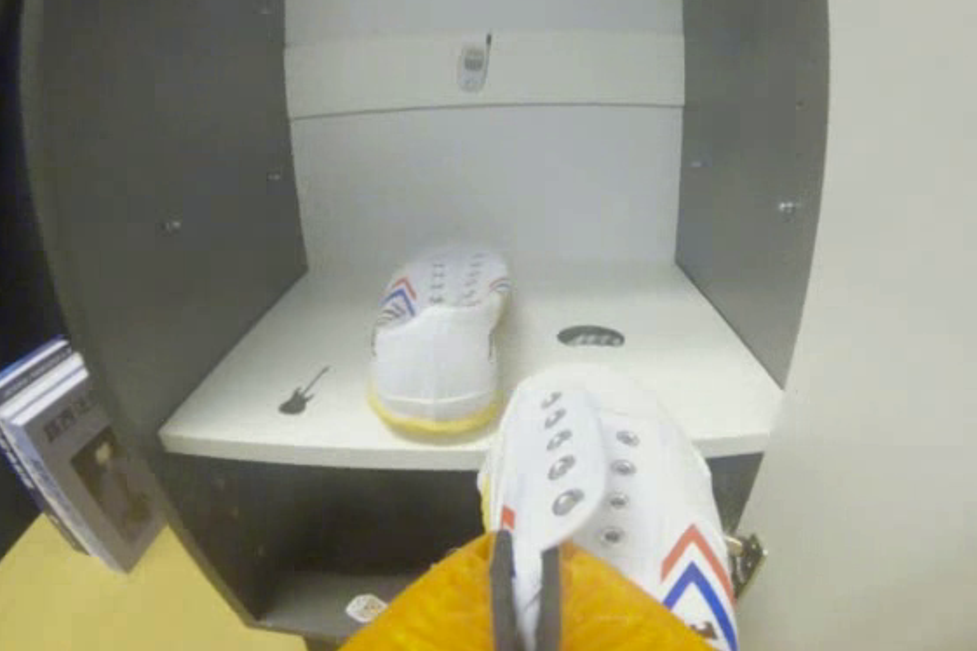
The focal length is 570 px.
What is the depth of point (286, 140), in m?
0.442
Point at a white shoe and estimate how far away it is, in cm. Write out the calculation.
Pixel: (436, 368)
Endpoints: (375, 333), (493, 345)
Apparent size = √((493 − 375)² + (345 − 333)²) = 119 px
Physical size ≈ 5.3 cm
Distance = focal length × physical size / apparent size = 570 × 5.3 / 119 = 25.4 cm
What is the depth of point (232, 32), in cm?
32.3
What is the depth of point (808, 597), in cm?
21.9
